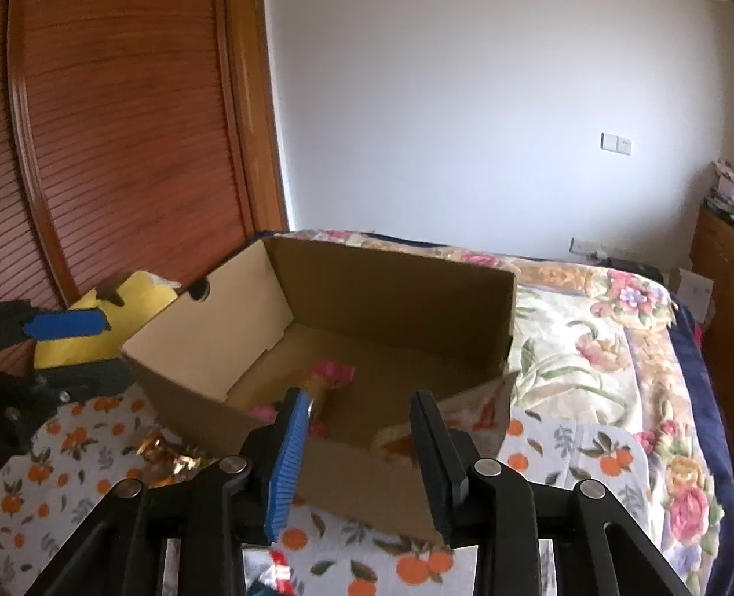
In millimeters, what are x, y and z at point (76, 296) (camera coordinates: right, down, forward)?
(-684, -8, 637)

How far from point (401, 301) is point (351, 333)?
0.09 m

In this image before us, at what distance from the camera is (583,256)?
67.08 inches

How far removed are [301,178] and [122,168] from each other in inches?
61.72

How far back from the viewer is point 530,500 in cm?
6.2

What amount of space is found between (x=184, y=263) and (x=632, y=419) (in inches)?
48.47

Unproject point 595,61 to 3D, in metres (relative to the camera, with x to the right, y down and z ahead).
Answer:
(1.112, -1.155, 1.173)

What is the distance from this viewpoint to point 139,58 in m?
0.63

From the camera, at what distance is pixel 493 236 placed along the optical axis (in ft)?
6.27

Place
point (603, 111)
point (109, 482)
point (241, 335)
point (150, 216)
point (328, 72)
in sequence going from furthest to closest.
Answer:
point (328, 72), point (603, 111), point (150, 216), point (241, 335), point (109, 482)

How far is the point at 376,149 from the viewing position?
1908 mm

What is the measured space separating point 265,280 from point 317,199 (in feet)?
6.27

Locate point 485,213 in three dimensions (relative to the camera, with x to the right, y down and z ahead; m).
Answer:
(0.653, -0.467, 1.859)

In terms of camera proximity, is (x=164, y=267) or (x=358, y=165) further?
(x=358, y=165)

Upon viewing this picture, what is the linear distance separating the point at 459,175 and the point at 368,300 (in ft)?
5.31

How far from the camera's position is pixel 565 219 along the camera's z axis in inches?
65.93

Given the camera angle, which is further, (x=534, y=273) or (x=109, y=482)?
(x=534, y=273)

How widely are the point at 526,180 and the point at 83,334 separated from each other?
1.92m

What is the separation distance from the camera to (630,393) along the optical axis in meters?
0.63

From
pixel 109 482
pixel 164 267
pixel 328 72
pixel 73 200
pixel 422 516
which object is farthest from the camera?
pixel 328 72

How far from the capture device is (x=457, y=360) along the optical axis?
0.40m

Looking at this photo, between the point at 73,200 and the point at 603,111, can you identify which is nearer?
the point at 73,200

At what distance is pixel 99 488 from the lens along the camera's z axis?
0.817 ft
